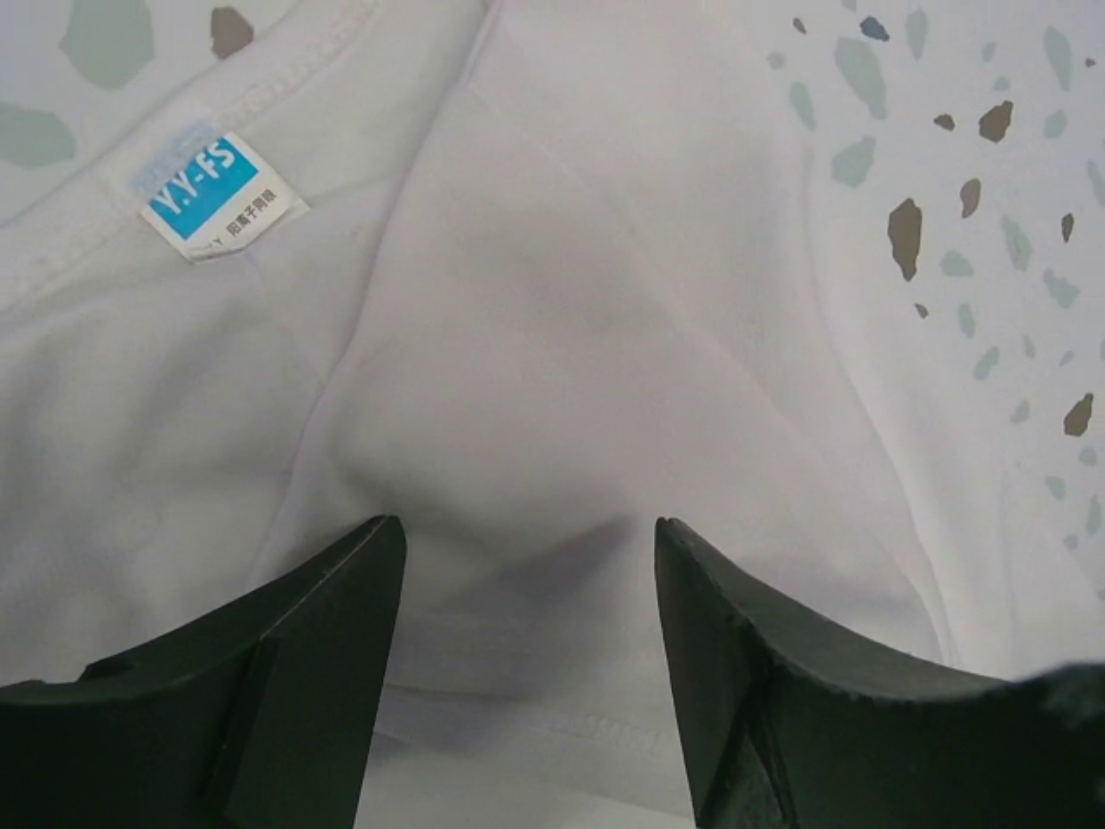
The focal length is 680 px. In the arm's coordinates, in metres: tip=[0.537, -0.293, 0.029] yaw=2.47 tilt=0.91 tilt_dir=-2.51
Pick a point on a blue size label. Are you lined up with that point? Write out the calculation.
Blue size label: at (220, 171)
Going straight down, the gripper lands at: (512, 524)
Error right in the picture: about -0.064 m
Error up in the picture: about 0.077 m
Picture right, in the arm's axes = (cos(yaw), sin(yaw)) = (cos(2.47), sin(2.47)) = (-0.783, 0.622)
Picture up, in the arm's axes = (-sin(yaw), cos(yaw)) = (-0.622, -0.783)
Move = error right * picture right + error up * picture up = -0.064 * (-0.783, 0.622) + 0.077 * (-0.622, -0.783) = (0.002, -0.100) m
Goal = tip + move = (0.537, -0.293) + (0.002, -0.100) = (0.539, -0.393) m
Length of the move = sqrt(0.002^2 + (-0.100)^2) = 0.100 m
Lined up (within 0.02 m)? 0.100 >= 0.02, so no
